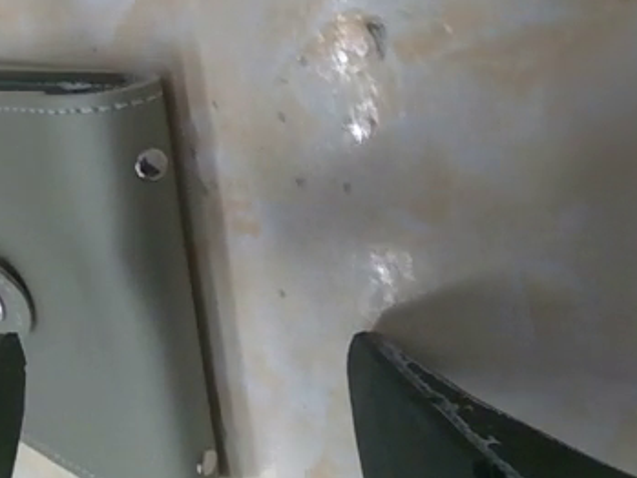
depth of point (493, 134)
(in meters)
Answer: Point (493, 134) appears at a camera distance of 0.124 m.
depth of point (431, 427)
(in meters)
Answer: Point (431, 427) appears at a camera distance of 0.103 m.
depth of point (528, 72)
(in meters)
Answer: Point (528, 72) appears at a camera distance of 0.118 m.
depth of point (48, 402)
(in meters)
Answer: Point (48, 402) appears at a camera distance of 0.198 m.
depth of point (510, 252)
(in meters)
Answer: Point (510, 252) appears at a camera distance of 0.130 m.
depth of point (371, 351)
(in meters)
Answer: Point (371, 351) appears at a camera distance of 0.138 m.
